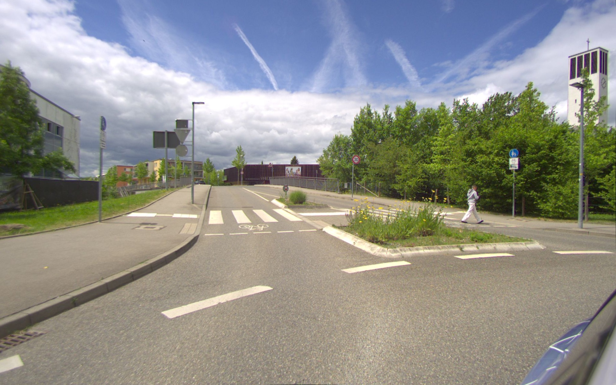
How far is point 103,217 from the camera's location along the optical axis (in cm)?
1075

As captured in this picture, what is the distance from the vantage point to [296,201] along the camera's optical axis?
689 inches

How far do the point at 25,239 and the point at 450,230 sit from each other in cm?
1031

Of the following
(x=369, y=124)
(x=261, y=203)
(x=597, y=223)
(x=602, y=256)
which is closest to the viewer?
(x=602, y=256)

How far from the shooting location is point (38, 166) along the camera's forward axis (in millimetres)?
15754

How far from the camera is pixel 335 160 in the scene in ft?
112

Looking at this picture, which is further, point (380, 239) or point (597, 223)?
point (597, 223)

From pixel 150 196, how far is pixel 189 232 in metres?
9.84

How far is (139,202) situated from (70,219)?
4894mm

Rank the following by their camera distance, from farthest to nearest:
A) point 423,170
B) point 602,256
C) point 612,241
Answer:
point 423,170 → point 612,241 → point 602,256

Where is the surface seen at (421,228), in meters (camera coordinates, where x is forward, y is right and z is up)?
(9.07, 3.35, -1.09)

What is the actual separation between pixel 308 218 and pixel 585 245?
27.1 feet

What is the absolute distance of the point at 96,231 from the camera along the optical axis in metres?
8.25

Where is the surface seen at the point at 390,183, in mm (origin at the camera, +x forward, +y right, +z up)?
(24275, 6621, 419)

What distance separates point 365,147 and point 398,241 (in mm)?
24711

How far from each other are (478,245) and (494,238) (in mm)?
1187

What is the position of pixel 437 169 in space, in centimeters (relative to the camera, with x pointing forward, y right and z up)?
(2225, 935, 130)

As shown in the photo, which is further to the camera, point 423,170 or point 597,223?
point 423,170

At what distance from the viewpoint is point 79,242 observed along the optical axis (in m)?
6.81

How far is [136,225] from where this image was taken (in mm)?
9822

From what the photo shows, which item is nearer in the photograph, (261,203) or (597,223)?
(597,223)

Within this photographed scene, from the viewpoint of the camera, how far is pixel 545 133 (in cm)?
1524

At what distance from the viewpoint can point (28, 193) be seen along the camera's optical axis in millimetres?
17808
